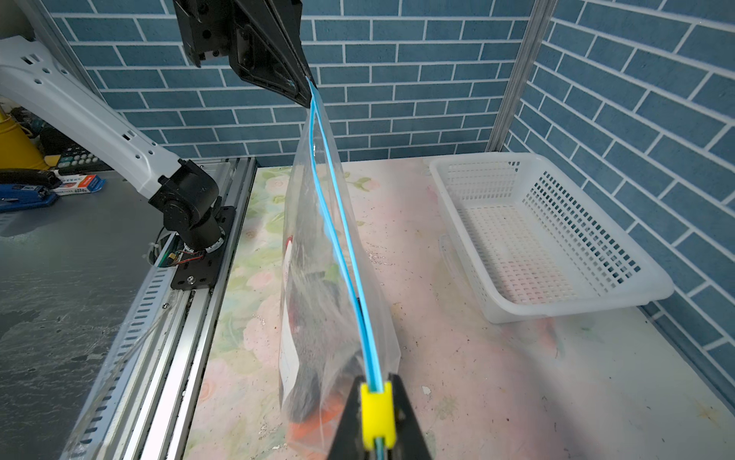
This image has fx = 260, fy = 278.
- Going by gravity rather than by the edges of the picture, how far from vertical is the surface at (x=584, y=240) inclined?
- 12°
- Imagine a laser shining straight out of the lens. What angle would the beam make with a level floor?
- 44°
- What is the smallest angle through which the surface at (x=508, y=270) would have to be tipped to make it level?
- 2°
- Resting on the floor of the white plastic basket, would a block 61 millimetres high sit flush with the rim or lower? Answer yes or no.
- yes
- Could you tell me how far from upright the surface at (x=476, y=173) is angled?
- 15°
